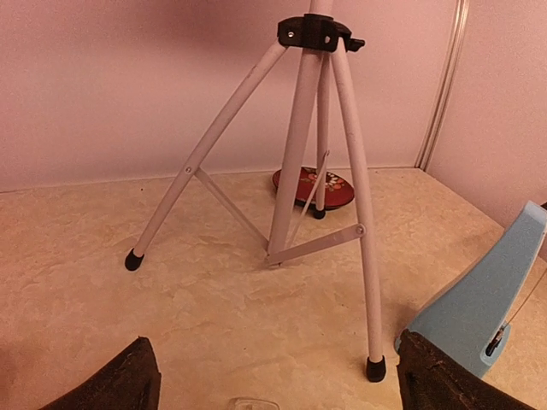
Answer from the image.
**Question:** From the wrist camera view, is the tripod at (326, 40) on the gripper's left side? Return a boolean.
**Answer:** false

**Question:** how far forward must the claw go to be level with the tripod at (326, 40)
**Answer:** 7.4 in

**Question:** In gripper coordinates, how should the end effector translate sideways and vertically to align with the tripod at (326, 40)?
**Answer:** 1.6 in right, 4.4 in up

